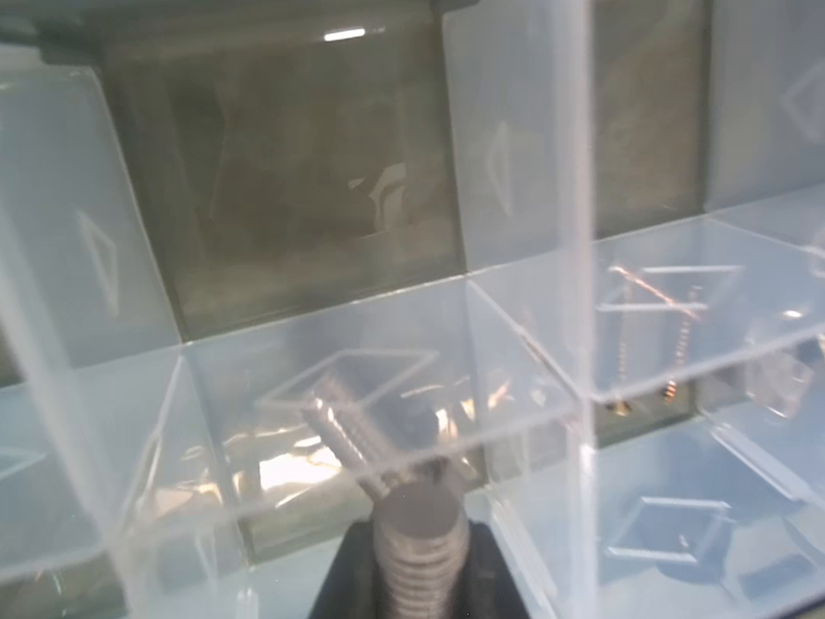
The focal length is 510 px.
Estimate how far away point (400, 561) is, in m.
0.076
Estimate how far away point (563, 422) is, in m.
0.091
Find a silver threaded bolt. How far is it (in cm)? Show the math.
Pixel: (420, 526)
Opposite edges: (378, 581), (458, 581)
Span in the image = 458 − 378 = 80 px
True span ≈ 1.2 cm
Distance = focal length × true span ÷ span in the image = 510 × 1.2 ÷ 80 = 7.7 cm
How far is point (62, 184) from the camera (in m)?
0.075
